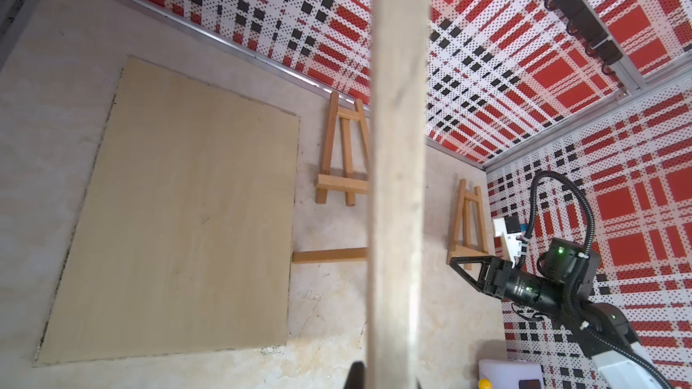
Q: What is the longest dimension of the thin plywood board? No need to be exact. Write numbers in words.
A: Eighteen inches.
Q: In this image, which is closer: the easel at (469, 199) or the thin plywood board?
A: The thin plywood board.
